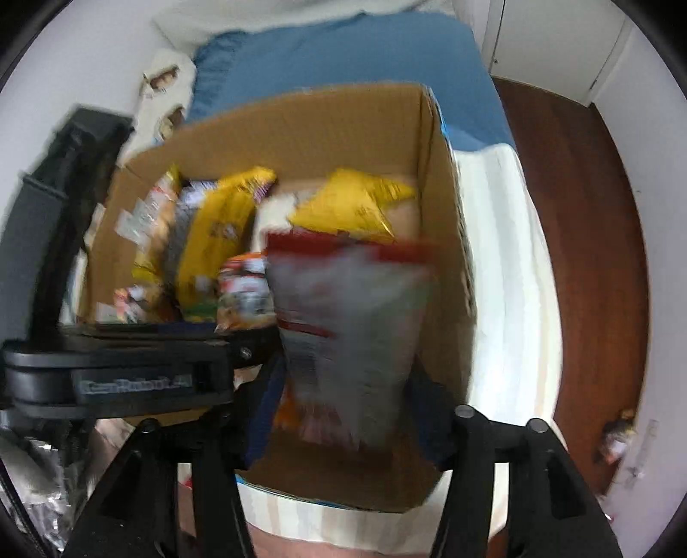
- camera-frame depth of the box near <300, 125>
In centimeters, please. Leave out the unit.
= 17.3
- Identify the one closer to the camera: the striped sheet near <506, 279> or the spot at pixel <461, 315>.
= spot at pixel <461, 315>
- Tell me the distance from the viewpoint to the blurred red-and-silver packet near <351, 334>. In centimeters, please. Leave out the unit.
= 9.1
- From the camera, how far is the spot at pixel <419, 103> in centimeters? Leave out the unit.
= 14.0
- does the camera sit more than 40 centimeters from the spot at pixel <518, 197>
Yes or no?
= No.
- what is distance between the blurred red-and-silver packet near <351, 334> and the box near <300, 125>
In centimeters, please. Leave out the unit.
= 16.9
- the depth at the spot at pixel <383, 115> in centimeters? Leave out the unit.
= 15.7
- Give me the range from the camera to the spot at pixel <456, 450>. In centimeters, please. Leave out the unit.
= 6.1
